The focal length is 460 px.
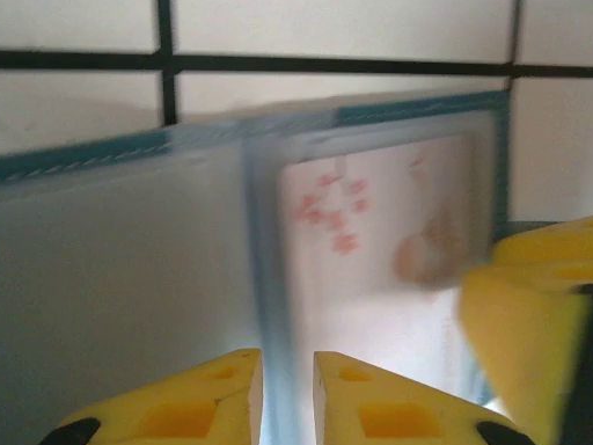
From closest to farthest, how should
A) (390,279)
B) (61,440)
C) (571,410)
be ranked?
1. (61,440)
2. (571,410)
3. (390,279)

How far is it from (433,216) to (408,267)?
0.59 inches

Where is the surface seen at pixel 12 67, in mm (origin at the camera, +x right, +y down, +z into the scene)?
(-51, -28, 79)

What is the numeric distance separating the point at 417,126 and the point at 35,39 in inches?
3.45

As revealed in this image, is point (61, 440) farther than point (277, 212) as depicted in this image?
No

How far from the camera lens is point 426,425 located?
7.0cm

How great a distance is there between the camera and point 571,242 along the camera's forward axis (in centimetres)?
11.8

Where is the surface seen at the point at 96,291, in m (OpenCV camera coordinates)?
(-0.041, 0.014, 0.092)

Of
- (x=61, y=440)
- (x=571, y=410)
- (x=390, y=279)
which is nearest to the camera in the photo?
(x=61, y=440)

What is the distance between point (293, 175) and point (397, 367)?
64 millimetres

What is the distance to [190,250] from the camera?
0.324 feet

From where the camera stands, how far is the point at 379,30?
0.11m

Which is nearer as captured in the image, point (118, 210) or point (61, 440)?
point (61, 440)

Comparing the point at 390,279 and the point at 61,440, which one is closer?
the point at 61,440

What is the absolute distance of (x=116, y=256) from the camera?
0.305 ft

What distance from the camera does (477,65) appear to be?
0.13m

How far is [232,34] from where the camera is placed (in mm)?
96

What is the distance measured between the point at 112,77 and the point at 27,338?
0.05 metres

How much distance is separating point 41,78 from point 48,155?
1.4cm

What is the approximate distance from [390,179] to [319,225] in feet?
0.07

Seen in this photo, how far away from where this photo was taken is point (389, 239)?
0.379ft

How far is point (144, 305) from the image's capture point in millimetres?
97

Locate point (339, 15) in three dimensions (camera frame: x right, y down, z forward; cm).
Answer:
(1.0, -4.8, 10.5)
